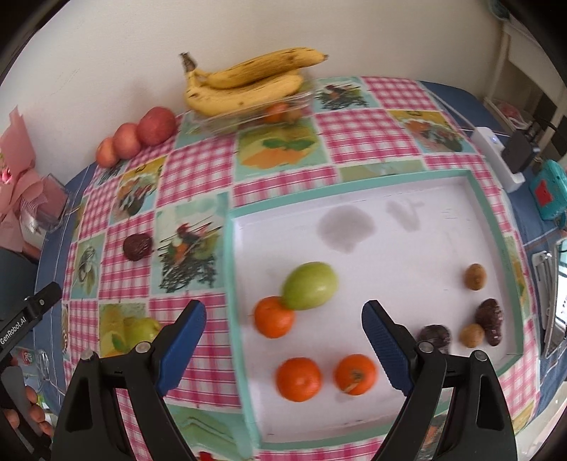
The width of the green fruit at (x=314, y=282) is 0.046m.
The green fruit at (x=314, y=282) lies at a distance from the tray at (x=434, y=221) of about 0.156m.
